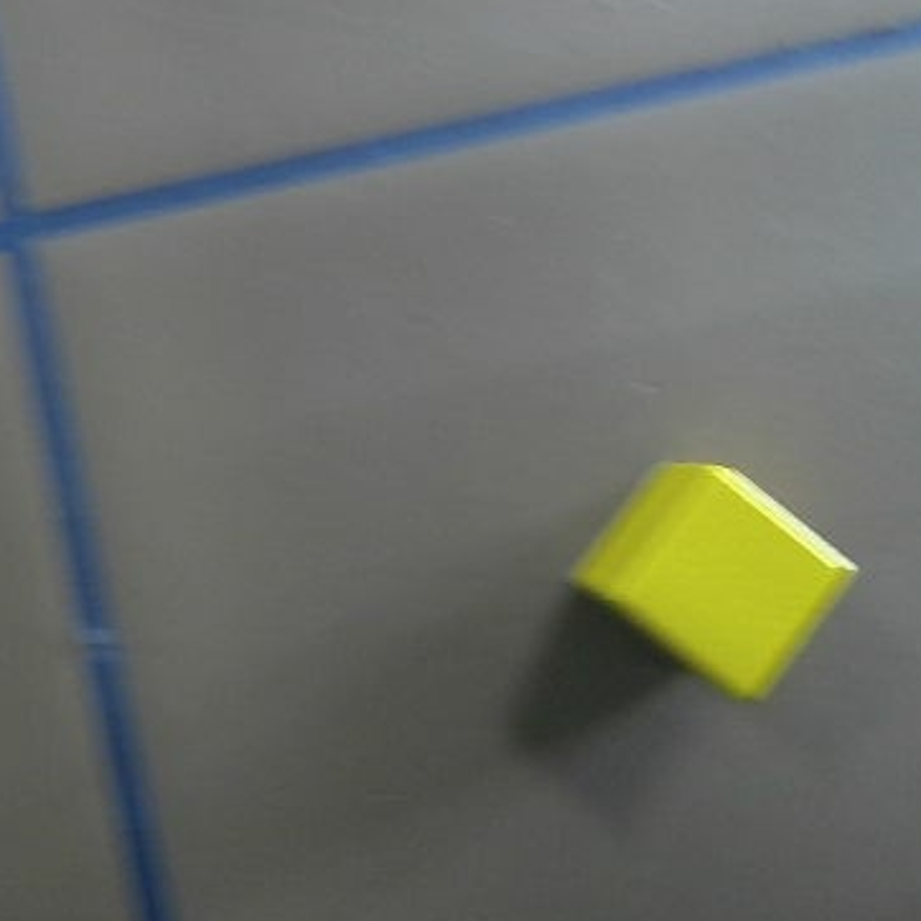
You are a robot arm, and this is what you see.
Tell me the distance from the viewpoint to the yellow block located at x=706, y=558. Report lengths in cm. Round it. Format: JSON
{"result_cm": 34}

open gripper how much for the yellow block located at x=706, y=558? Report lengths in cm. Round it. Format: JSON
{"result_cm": 7}

